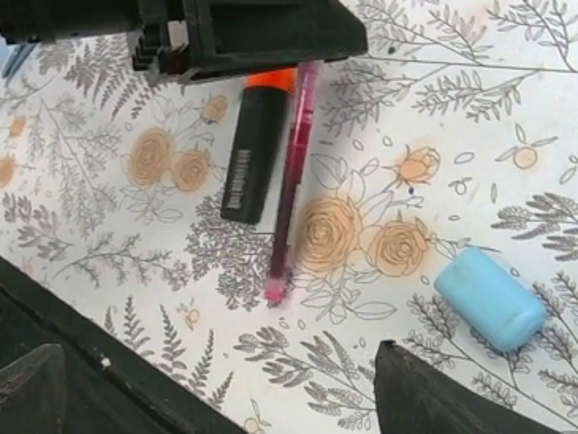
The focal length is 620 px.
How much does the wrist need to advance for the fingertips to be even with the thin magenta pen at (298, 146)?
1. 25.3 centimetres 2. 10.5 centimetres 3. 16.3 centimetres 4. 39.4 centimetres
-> 3
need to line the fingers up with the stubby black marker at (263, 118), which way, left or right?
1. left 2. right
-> 2
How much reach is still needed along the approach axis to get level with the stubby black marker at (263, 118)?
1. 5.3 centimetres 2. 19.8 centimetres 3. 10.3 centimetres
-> 2
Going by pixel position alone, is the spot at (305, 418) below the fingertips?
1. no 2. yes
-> 2
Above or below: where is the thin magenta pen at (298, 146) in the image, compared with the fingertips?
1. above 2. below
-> 1
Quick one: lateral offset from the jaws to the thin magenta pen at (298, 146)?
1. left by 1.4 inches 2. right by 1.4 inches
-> 2
